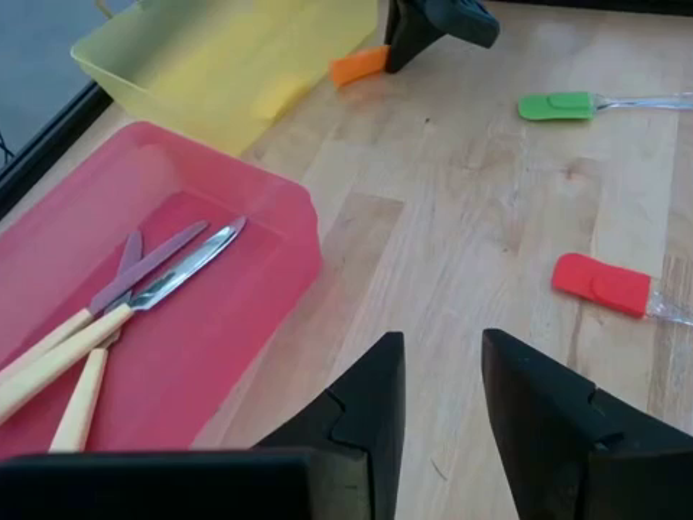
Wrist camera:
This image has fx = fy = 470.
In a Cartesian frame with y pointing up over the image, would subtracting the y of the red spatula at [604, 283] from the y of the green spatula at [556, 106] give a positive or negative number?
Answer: positive
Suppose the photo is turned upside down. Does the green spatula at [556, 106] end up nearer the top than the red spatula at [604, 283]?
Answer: no
